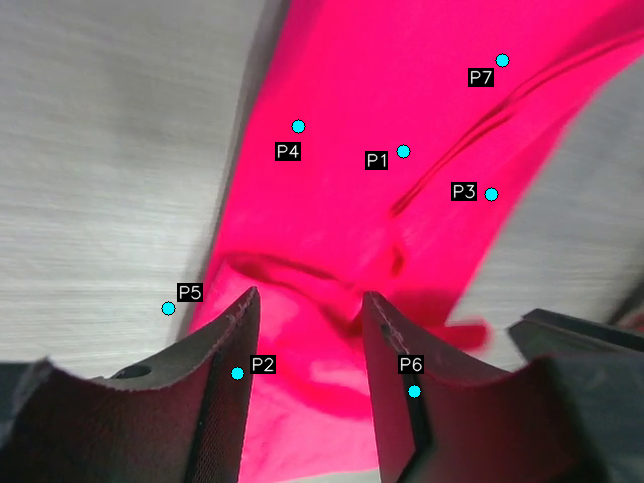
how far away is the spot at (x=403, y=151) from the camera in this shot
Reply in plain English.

I'd say 235mm.

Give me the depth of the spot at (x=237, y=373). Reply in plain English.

Close to 97mm.

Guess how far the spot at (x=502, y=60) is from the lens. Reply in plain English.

Roughly 231mm.

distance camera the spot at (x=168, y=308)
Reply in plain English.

It's 227mm away.

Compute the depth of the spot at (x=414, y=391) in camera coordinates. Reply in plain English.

Maybe 70mm.

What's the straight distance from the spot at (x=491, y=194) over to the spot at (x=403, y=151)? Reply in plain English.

90mm

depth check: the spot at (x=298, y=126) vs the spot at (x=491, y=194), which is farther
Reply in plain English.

The spot at (x=491, y=194) sits farther back.

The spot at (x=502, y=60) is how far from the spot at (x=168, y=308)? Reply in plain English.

Somewhere around 243mm.

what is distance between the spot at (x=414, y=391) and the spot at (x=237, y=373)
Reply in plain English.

Somewhere around 47mm.

